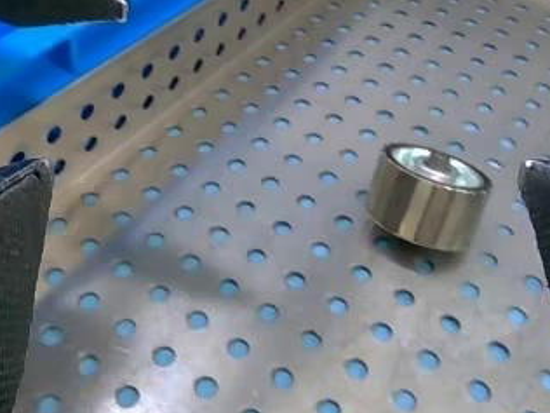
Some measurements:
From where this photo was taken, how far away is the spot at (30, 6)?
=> Around 0.151 m
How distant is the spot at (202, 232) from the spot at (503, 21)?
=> Around 0.195 m
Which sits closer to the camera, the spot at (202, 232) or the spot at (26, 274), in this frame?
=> The spot at (26, 274)
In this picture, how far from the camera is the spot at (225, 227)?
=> Around 0.227 m
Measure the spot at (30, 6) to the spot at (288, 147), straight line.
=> Around 0.124 m
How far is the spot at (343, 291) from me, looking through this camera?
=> Around 0.215 m
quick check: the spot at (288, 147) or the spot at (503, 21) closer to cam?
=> The spot at (288, 147)
